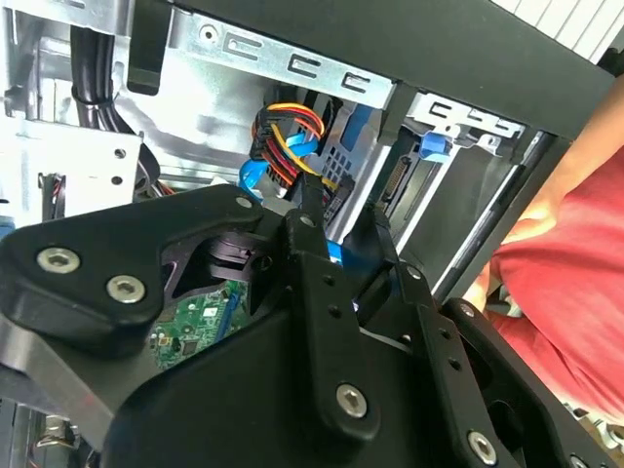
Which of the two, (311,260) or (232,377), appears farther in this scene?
(311,260)

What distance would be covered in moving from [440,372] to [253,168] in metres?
0.209

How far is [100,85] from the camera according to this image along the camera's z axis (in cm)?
13.4

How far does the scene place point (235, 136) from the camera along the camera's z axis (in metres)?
0.319

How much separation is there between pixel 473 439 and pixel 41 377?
73 mm

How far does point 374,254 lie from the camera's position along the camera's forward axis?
0.439ft

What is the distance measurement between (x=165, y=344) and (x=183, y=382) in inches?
14.87

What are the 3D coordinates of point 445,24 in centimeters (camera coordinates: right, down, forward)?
(4.9, -7.6, 14.0)

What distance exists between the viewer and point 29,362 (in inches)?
2.47

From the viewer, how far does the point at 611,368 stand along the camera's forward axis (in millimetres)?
565

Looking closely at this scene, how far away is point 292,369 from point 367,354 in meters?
0.020

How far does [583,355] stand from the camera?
605 mm

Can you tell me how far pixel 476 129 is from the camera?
0.205 m

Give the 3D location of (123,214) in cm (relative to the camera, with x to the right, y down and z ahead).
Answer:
(-4.0, -0.4, 8.3)

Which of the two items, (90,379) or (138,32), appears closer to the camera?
(90,379)

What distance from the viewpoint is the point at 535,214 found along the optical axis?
448mm

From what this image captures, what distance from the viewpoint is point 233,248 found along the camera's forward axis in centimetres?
11.0

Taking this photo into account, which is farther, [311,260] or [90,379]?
[311,260]

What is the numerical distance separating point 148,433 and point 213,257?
60 mm

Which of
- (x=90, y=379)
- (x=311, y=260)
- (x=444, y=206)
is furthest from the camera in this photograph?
(x=444, y=206)

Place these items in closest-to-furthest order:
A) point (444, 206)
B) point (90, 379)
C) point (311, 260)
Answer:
point (90, 379) → point (311, 260) → point (444, 206)

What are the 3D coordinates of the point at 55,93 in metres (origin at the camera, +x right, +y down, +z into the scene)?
(-0.130, -0.071, 0.195)

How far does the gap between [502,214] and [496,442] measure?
0.188 meters
